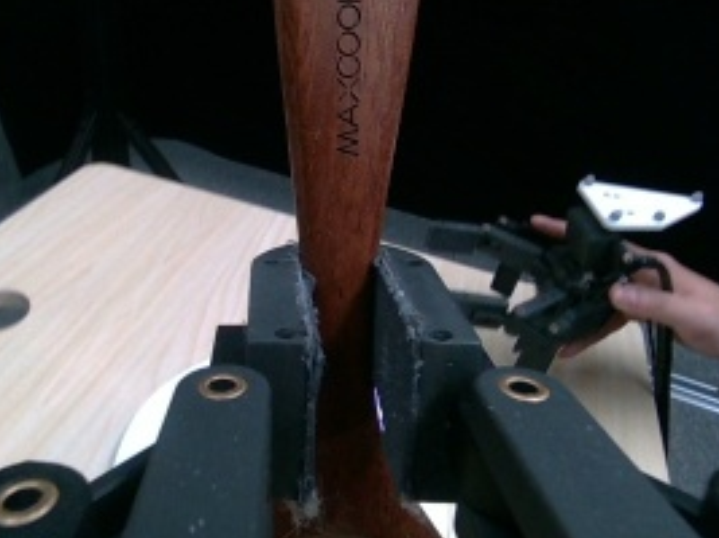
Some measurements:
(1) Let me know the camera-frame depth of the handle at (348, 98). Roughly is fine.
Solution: 8 cm.
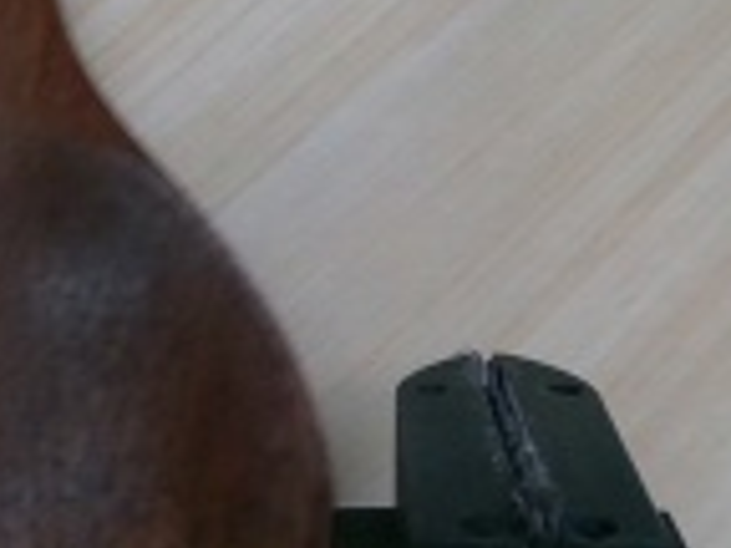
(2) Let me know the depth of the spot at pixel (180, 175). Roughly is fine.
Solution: 14 cm.
